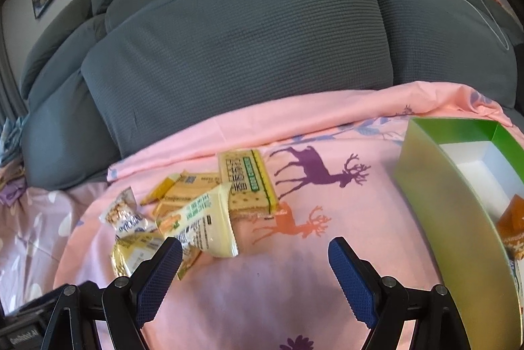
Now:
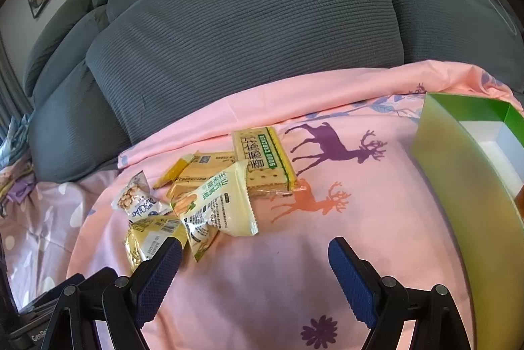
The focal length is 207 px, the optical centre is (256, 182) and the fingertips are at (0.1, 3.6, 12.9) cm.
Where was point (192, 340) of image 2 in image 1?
out of view
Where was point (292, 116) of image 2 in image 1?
[278, 138]
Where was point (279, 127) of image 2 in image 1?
[264, 149]
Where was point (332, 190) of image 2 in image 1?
[312, 214]
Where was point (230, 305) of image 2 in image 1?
[211, 322]
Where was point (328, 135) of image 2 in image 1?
[312, 158]
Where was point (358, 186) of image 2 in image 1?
[339, 210]
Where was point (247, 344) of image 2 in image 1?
out of view
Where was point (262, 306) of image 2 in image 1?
[241, 325]
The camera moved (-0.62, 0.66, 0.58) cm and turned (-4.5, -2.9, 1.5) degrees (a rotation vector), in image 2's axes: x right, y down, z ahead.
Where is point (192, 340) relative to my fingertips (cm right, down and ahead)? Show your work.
Match in image 1: out of view, so can't triangulate
Depth ≈ 12.5 cm
Right of the camera ≈ -5.1 cm
Down from the camera ≈ 12.7 cm
Offset = (right, down, depth) - fingertips = (-5.1, 12.7, 12.5) - (0.1, 3.6, 12.9) = (-5.2, 9.1, -0.4) cm
If I closed now, would that point be between the fingertips? no
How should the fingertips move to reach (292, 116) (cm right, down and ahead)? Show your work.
Match in image 1: (278, 138)
Lens distortion: small
With the camera's turn undone = (278, 138) rotated by (4.5, 2.9, -1.5) degrees = (288, 120)
Parallax in x = 288 - 292 = -4 px, too small to triangulate
Depth ≈ 28.3 cm
Right of the camera ≈ 5.2 cm
Down from the camera ≈ -9.4 cm
Offset = (right, down, depth) - fingertips = (5.2, -9.4, 28.3) - (0.1, 3.6, 12.9) = (5.1, -13.0, 15.4) cm
If I closed now, would that point be between the fingertips? no
